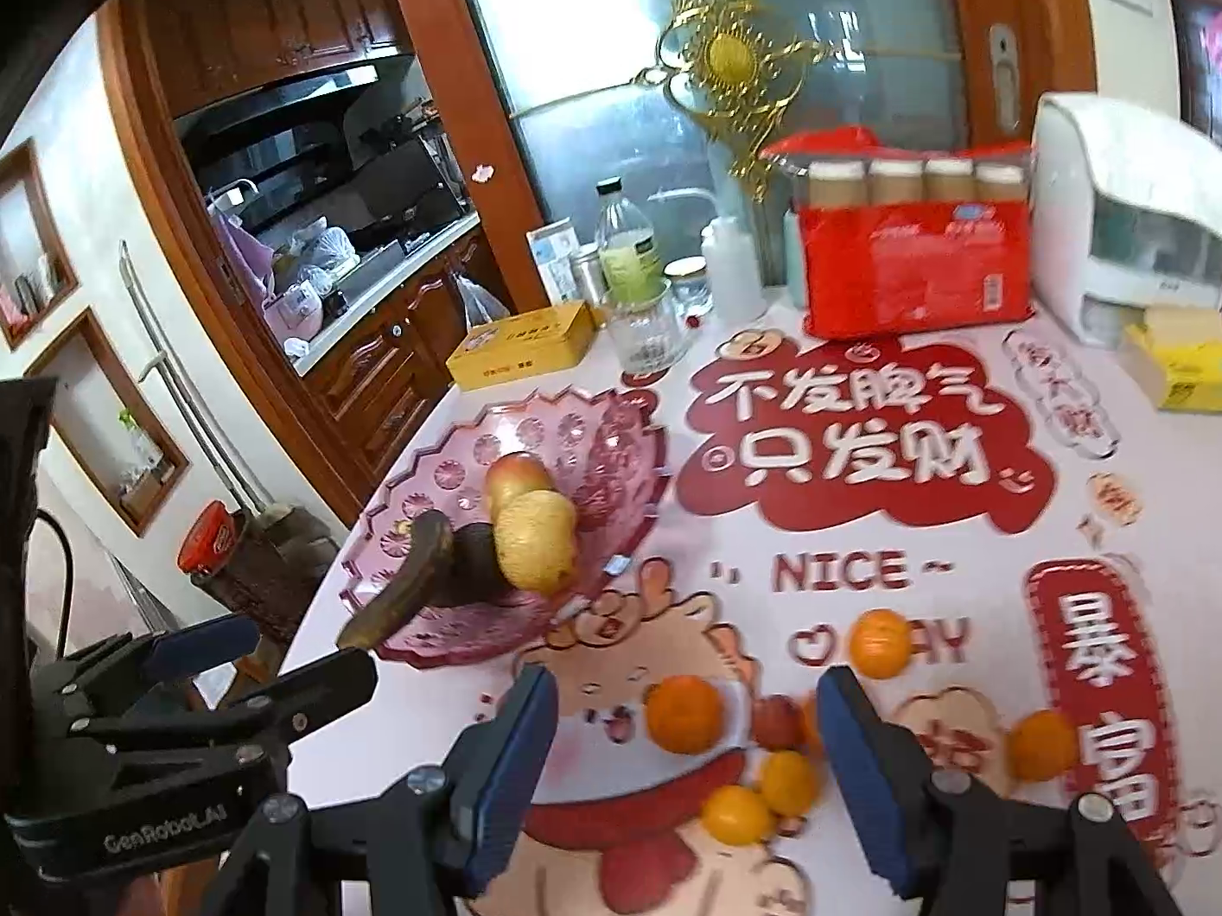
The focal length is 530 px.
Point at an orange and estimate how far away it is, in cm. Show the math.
Position in the image: (682, 704)
Edge pixels: (645, 715), (723, 715)
Size in pixels = 723 - 645 = 78 px
Real size ≈ 4.3 cm
Depth = focal length · real size / size in pixels = 530 · 4.3 / 78 = 29.2 cm
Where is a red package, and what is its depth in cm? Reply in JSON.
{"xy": [932, 263], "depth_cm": 45.5}
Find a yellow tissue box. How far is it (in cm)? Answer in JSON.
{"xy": [552, 338], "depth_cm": 58.8}
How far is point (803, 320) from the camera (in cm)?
58.1
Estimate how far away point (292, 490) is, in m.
1.155
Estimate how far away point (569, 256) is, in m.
0.612
